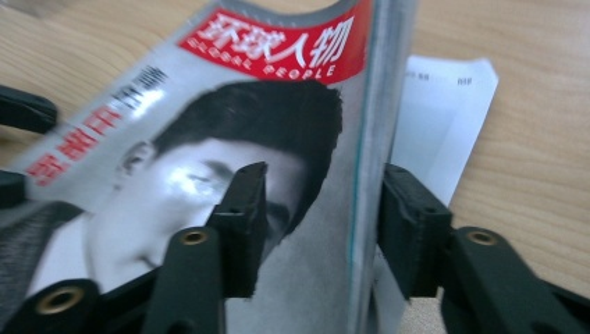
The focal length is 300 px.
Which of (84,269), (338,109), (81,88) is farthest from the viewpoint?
(81,88)

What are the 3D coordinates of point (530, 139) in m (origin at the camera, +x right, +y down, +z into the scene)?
(0.117, -0.013, 0.148)

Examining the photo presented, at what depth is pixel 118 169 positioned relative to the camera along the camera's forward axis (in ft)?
0.529

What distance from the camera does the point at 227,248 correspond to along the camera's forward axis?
7.3 centimetres

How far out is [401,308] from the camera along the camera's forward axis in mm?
93

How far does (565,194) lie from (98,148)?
235mm

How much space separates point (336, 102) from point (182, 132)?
8.7 cm

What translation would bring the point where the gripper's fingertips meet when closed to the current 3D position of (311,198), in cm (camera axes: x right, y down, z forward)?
(-0.2, 0.7, 1.6)

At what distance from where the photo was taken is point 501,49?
18.7cm

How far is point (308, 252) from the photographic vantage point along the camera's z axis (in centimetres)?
10.8

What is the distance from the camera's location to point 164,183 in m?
0.152

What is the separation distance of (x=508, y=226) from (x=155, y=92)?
201mm

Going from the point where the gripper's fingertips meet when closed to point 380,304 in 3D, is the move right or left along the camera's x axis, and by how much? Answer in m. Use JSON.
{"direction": "right", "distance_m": 0.018}

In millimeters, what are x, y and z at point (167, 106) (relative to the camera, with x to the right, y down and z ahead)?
(-76, -36, 181)

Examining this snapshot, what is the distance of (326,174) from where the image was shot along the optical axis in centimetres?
13.6

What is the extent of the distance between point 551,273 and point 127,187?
0.191 m

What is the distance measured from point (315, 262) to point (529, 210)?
0.098 metres

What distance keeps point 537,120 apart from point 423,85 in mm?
59

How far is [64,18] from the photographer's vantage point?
269mm

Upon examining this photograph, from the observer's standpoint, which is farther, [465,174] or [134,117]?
[134,117]

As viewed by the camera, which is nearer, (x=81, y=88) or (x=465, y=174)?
(x=465, y=174)

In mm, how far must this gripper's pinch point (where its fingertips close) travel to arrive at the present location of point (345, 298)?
40

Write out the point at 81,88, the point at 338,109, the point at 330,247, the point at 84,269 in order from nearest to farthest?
1. the point at 330,247
2. the point at 84,269
3. the point at 338,109
4. the point at 81,88

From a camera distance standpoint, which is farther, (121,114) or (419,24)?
(419,24)

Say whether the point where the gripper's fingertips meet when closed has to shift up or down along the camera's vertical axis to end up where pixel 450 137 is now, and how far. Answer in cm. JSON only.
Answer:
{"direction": "up", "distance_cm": 2.2}

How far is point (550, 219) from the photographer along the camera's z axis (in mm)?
126

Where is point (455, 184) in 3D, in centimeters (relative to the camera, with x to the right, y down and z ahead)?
(7.5, 0.8, 13.9)
